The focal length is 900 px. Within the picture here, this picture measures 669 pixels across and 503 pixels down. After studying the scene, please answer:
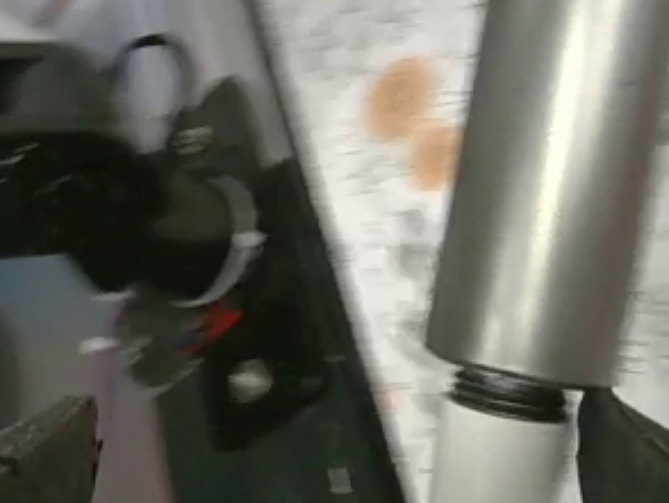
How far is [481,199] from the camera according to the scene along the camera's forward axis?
0.463 ft

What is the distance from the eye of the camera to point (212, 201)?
0.418 meters

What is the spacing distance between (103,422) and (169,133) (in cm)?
16.7

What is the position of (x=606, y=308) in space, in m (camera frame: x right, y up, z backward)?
(0.042, -0.009, -0.138)

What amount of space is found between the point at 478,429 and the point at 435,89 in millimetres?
263

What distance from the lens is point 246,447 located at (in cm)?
40.6

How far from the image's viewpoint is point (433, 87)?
0.388 metres

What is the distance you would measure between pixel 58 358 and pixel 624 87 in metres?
0.476

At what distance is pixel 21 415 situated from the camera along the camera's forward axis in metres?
0.562

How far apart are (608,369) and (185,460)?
330mm

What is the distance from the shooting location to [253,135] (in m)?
0.463

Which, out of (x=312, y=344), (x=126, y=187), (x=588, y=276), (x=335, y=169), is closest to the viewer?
(x=588, y=276)

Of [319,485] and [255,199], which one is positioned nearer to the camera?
[319,485]

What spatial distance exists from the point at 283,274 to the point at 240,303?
29 millimetres

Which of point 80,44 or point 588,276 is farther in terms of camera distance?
point 80,44

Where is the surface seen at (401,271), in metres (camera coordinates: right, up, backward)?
(0.028, -0.009, -0.372)

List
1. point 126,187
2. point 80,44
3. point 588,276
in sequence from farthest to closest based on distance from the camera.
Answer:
point 80,44
point 126,187
point 588,276

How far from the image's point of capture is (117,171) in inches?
13.97

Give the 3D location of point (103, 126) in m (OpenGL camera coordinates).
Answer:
(-0.089, 0.048, -0.350)

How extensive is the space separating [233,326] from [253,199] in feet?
0.209

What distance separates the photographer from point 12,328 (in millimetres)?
601

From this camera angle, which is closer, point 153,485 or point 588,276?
point 588,276

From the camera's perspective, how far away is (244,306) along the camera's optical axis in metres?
0.429
